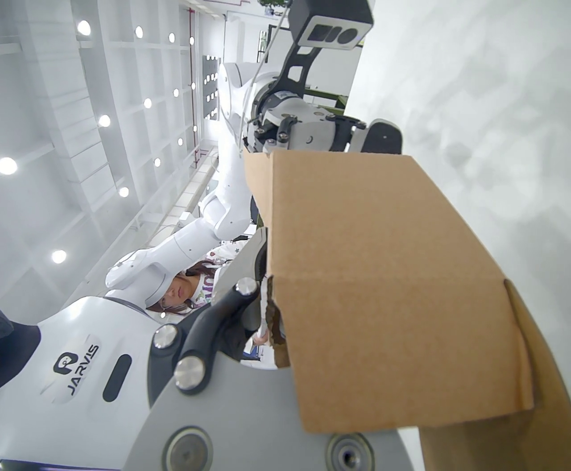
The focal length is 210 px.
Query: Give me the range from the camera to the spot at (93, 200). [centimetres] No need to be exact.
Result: I'd estimate 408 centimetres.
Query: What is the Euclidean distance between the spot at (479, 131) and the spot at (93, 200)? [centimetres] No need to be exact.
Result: Straight line: 559 centimetres.
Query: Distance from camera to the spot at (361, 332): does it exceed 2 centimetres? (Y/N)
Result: Y
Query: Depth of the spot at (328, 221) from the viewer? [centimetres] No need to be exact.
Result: About 8 centimetres.
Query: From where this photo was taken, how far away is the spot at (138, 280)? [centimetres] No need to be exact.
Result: 49 centimetres.
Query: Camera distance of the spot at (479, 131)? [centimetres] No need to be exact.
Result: Roughly 18 centimetres from the viewpoint.
